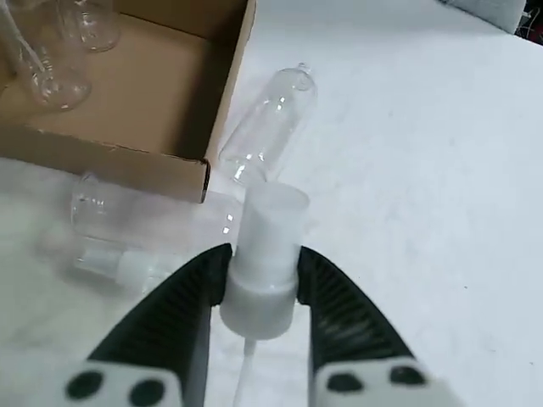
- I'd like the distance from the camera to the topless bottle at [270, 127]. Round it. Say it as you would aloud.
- eleven inches
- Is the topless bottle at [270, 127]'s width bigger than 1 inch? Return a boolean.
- true
